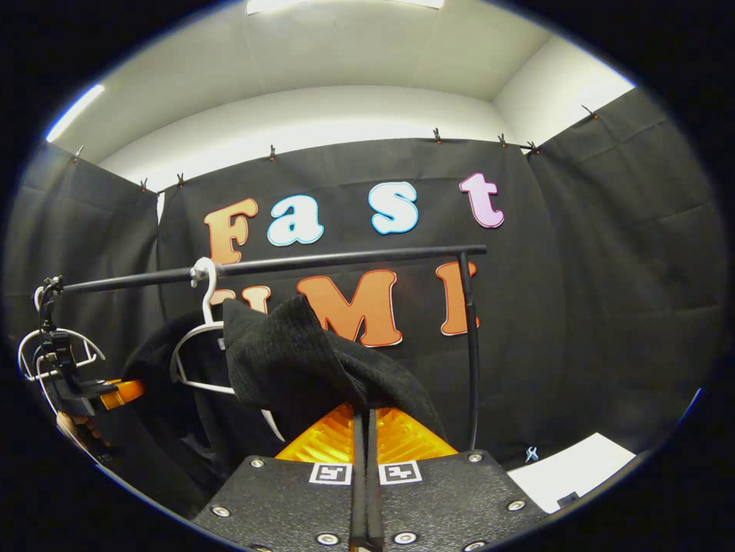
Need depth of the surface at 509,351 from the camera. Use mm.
918 mm
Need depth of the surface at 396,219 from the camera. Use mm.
1022 mm
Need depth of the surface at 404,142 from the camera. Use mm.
1137 mm
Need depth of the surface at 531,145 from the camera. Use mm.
1150 mm
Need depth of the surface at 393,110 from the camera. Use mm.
1272 mm
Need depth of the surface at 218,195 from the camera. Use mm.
1012 mm
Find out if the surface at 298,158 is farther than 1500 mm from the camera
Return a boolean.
false
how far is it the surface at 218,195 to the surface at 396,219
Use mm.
901 mm
